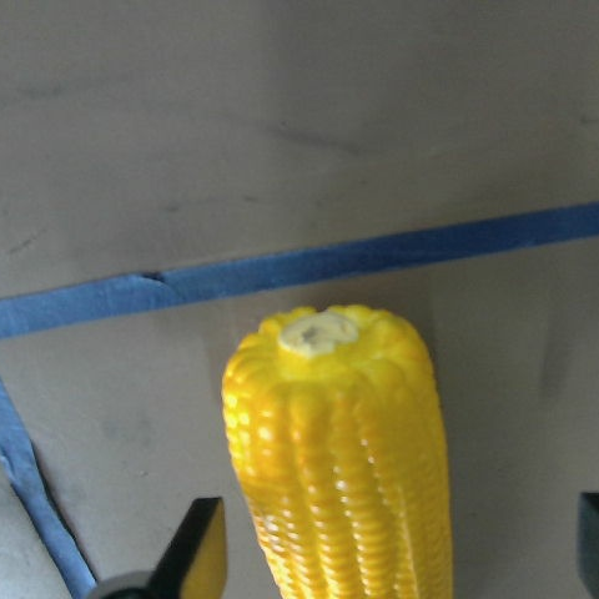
Prompt: How far laterally do the gripper fingers have to travel to be aligned with the corn? (in inches)
Response: 0.6 inches to the left.

Prompt: How far vertically does the corn sit from the gripper's forward line, in the gripper's own frame? (in inches)
Response: 1.4 inches up.

